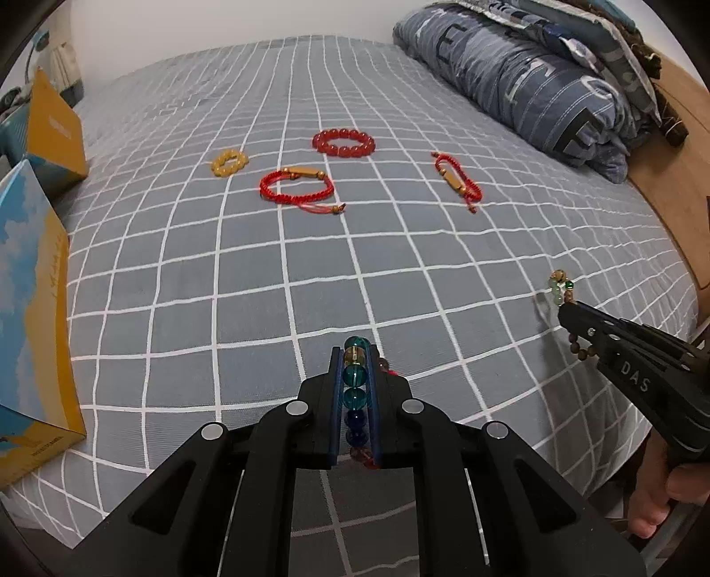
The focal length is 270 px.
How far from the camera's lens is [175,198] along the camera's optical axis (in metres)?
0.21

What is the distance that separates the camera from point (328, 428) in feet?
0.23

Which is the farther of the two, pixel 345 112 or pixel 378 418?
pixel 345 112

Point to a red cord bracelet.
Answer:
(296, 188)

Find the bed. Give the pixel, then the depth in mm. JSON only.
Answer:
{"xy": [248, 275], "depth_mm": 174}

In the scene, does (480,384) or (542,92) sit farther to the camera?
(542,92)

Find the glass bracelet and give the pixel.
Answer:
[355, 377]

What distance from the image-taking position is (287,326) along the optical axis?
0.16 meters

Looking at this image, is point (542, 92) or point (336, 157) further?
point (542, 92)

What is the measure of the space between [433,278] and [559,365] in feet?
0.41

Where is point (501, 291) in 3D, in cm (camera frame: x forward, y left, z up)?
(19.4, -11.7, 0.0)

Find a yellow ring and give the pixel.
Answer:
(228,162)

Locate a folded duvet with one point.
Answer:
[533, 76]

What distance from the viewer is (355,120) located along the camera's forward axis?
35.4cm

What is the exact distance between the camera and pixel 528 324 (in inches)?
7.07

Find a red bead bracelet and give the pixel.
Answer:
[343, 143]

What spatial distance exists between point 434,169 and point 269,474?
31.0cm

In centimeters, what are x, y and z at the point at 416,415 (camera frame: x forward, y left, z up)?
(7.2, -1.8, -3.6)

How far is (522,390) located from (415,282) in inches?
4.24

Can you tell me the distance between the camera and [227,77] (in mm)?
512

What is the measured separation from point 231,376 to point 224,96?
1.888ft

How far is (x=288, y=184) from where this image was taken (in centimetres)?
23.2

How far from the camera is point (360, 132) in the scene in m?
0.32
